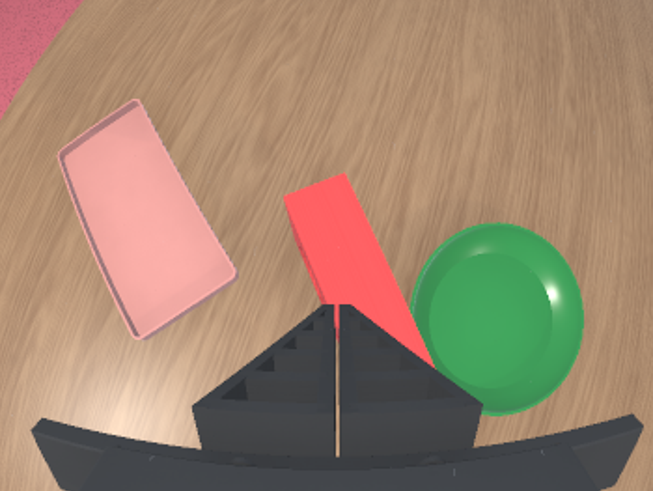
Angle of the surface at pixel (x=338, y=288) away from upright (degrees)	90 degrees
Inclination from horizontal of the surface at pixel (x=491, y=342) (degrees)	0 degrees
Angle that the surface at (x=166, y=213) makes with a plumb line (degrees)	90 degrees
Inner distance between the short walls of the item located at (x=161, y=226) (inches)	6.8 inches
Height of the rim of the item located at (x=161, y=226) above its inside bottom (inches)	0.3 inches
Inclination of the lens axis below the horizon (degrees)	76 degrees
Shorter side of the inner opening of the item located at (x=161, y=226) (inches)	3.2 inches
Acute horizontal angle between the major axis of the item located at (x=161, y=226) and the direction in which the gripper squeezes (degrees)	55 degrees
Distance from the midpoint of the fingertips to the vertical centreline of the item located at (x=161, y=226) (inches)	6.7 inches
